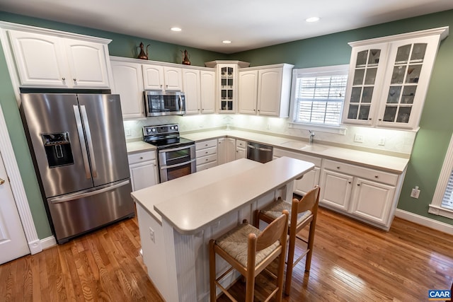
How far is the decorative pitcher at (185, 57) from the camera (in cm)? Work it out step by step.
Edge pixels: (185, 49), (186, 65)
True size ≈ 29.7 cm
Size in the image = √((186 − 185)² + (65 − 49)²) = 16 px
Focal length ≈ 200 px
Distance = focal length × true size / size in the image = 200 × 29.7 / 16 = 371.2 cm
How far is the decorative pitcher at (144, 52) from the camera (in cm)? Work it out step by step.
Edge pixels: (142, 42), (140, 59)
True size ≈ 27.7 cm
Size in the image = √((142 − 140)² + (59 − 42)²) = 17 px
Distance = focal length × true size / size in the image = 200 × 27.7 / 17 = 325.9 cm
